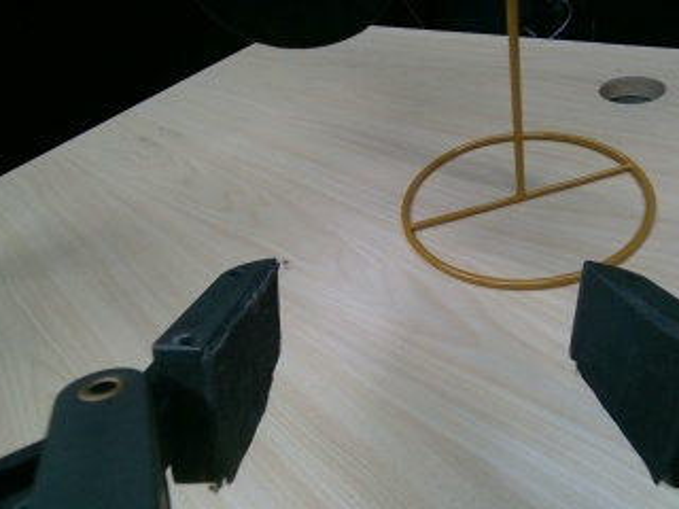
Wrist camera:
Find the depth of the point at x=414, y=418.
8.4 in.
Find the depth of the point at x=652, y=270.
9.1 in.
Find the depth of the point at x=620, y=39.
47.7 in.
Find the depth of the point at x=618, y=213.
10.5 in.
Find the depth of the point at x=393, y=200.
13.3 in.
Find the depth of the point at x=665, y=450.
2.7 in.
